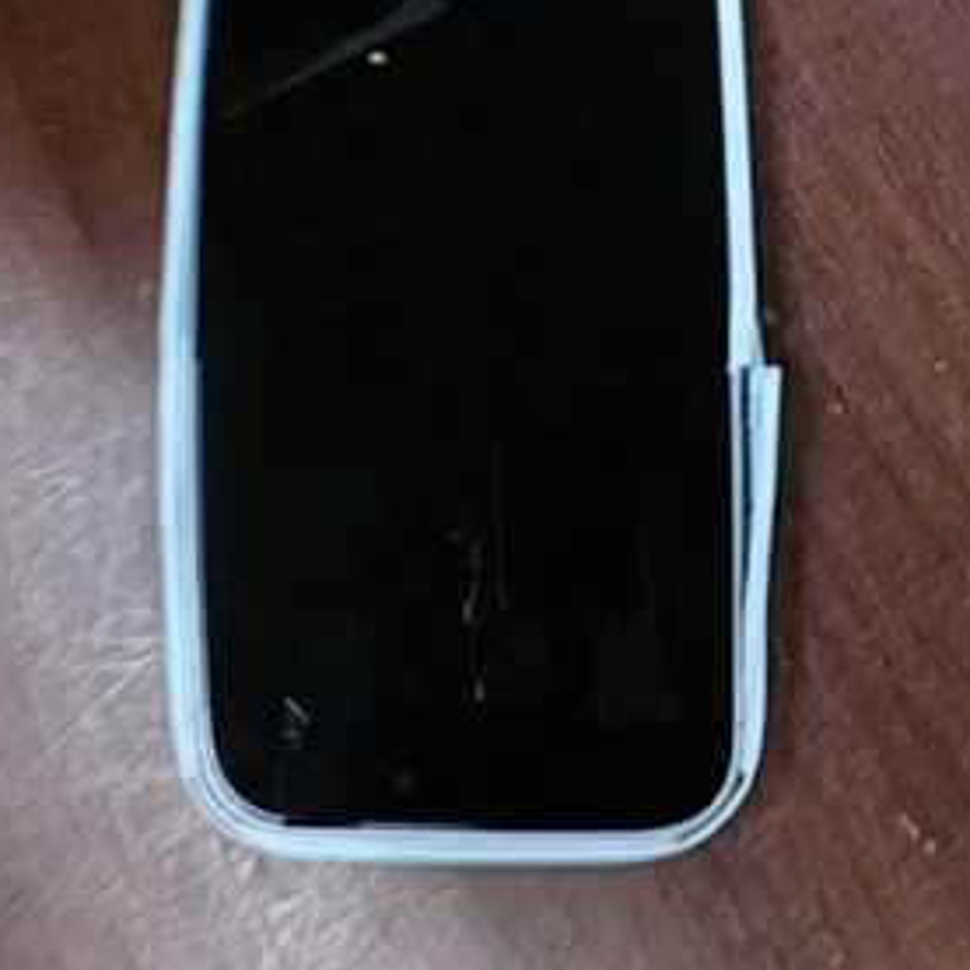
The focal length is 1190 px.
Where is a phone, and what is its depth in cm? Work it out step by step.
Location: (467, 383)
Edge pixels: (162, 309), (758, 309)
Span in pixels = 758 − 162 = 596 px
Physical span ≈ 7.7 cm
Distance = focal length × physical span ÷ span in pixels = 1190 × 7.7 ÷ 596 = 15.4 cm
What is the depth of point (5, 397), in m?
0.16
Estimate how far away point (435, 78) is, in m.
0.15
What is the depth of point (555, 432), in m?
0.15
